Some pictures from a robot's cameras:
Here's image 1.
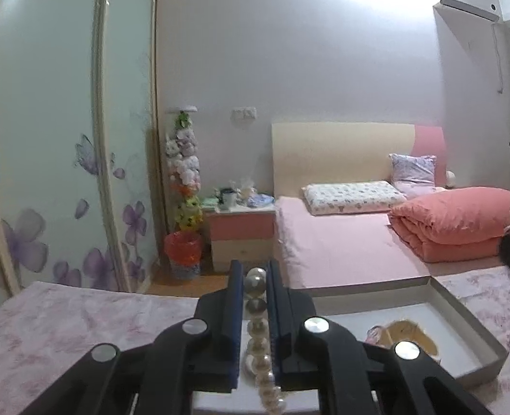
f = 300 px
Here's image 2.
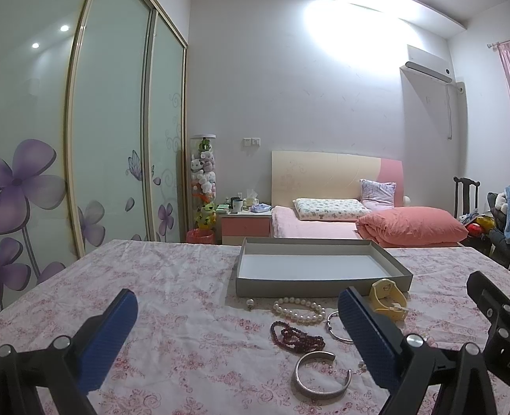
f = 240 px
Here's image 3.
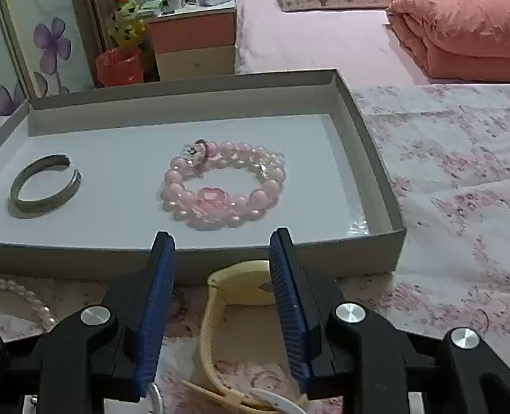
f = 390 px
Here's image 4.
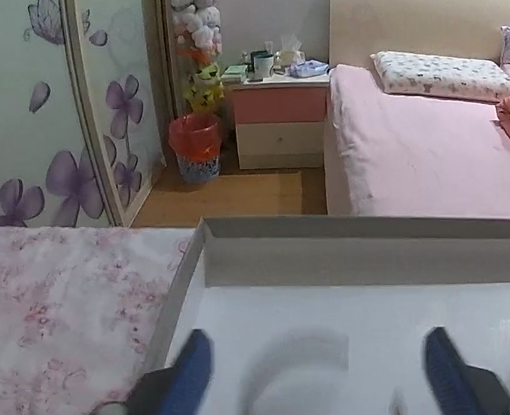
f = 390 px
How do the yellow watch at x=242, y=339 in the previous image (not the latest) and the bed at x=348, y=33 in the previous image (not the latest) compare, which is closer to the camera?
The nearer one is the yellow watch.
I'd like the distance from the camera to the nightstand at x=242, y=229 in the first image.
The depth is 199 cm.
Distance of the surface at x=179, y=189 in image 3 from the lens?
I'd say 26 cm.
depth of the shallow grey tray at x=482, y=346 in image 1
Roughly 24 cm.
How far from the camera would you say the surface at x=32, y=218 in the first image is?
Depth: 86 cm.
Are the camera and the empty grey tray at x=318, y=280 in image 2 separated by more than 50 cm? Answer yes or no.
No
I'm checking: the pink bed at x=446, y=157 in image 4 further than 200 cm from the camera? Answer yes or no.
No
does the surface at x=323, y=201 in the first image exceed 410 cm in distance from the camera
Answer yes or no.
No
